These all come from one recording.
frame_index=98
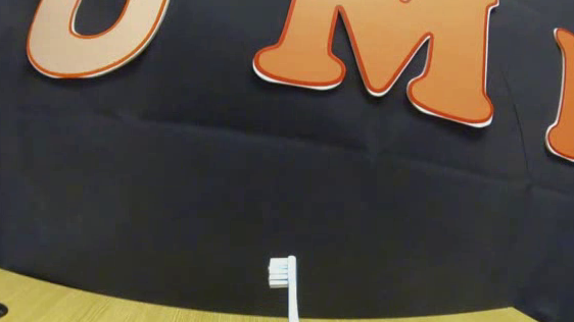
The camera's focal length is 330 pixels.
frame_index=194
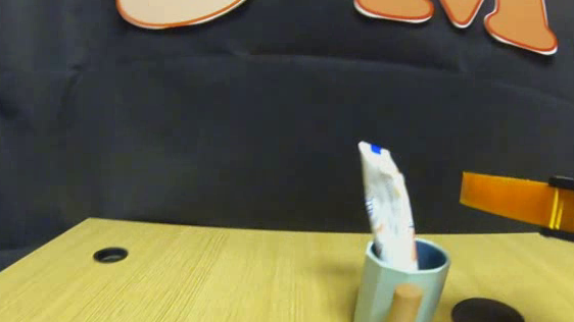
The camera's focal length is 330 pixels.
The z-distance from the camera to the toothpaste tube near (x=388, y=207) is 11.1 in.
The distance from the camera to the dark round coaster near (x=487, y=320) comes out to 10.9 in.
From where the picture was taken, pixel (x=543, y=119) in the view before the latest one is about 18.3 in away.
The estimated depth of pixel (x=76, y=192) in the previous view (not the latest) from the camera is 16.5 in.
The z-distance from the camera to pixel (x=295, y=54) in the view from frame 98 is 16.7 in.
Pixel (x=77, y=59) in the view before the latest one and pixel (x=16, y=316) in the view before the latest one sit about 17.7 in from each other.
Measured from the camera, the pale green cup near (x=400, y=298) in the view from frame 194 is 8.8 in away.
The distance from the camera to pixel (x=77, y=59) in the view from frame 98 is 15.7 in.
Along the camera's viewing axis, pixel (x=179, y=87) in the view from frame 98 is 16.5 in out.
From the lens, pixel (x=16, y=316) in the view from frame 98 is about 11.8 in away.
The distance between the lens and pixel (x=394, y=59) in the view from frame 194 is 18.3 in.
